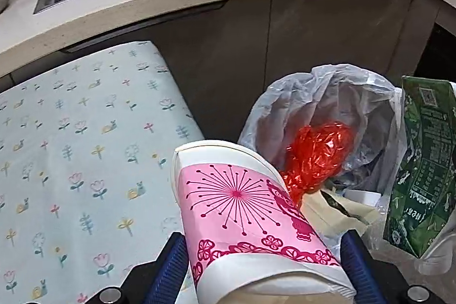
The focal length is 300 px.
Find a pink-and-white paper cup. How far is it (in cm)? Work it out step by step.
Pixel: (252, 230)
Edges: (188, 257), (314, 230)
Size in the image = sqrt((314 - 188)^2 + (257 - 230)^2) = 129 px
Physical size ≈ 4.5 cm
Depth = focal length * physical size / size in the image = 300 * 4.5 / 129 = 10.5 cm
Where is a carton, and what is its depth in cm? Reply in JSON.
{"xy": [427, 171], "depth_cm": 16.4}
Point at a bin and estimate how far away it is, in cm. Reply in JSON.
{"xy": [309, 93], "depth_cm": 36.3}
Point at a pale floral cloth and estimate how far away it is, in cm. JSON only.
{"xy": [42, 156], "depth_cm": 27.8}
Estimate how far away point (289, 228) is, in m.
0.102
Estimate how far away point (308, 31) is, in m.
0.653
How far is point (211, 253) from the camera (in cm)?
8.8
